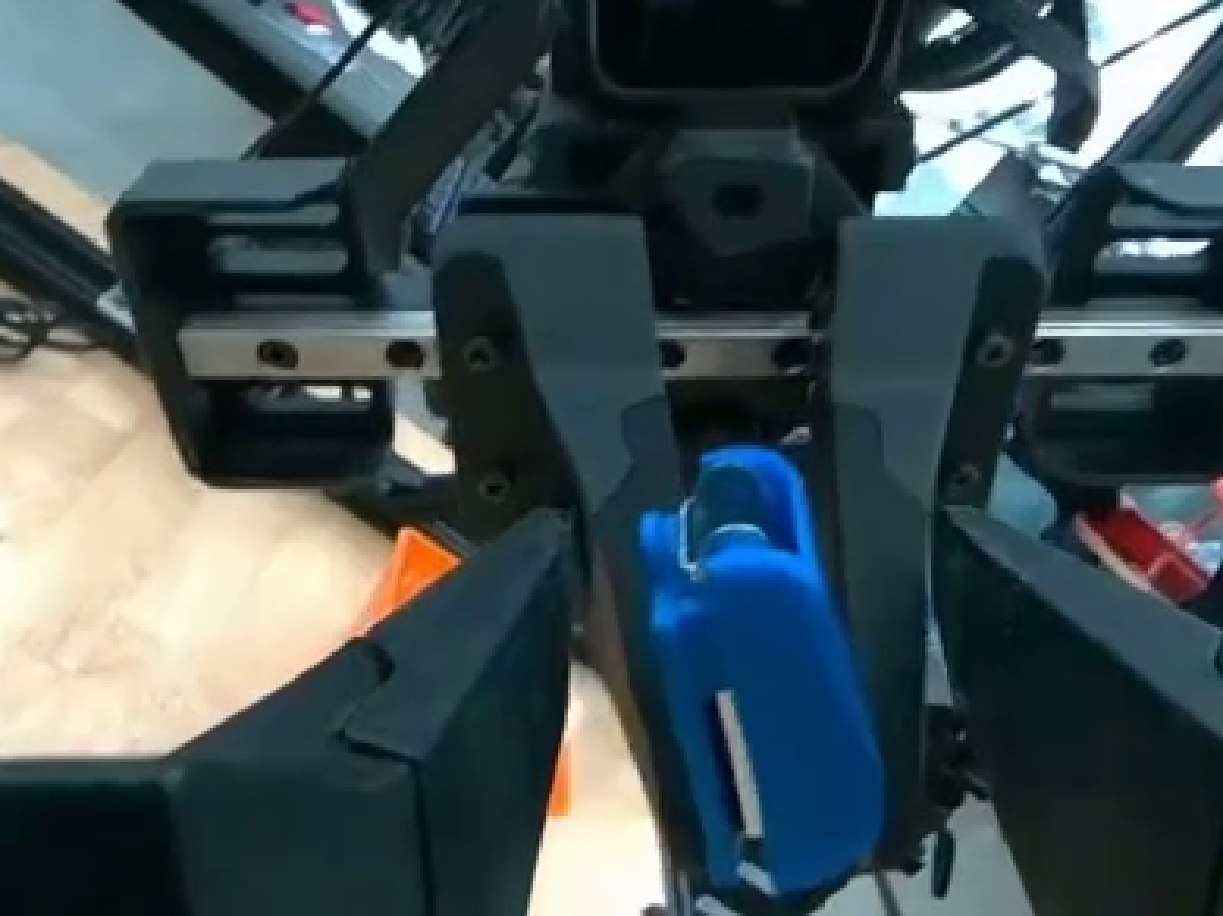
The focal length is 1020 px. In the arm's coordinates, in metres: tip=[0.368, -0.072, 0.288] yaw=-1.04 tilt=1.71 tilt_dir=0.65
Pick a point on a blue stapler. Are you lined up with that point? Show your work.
Blue stapler: at (747, 669)
Where the gripper would land if it went straight down: (643, 657)
Gap right in the picture ≈ 0.000 m
Gap up in the picture ≈ -0.026 m
Picture right, in the arm's axes = (cos(yaw), sin(yaw)) = (cos(-1.04), sin(-1.04)) = (0.506, -0.862)
Picture up, in the arm's axes = (-sin(yaw), cos(yaw)) = (0.862, 0.506)
Move = gap right × picture right + gap up × picture up = 0.000 × (0.506, -0.862) + (-0.026) × (0.862, 0.506) = (-0.022, -0.013) m
New position = tip + move = (0.368, -0.072) + (-0.022, -0.013) = (0.346, -0.085) m
Length of the move = √((-0.022)² + (-0.013)²) = 0.026 m
Lined up (within 0.02 m)? 0.026 ≥ 0.02, so no
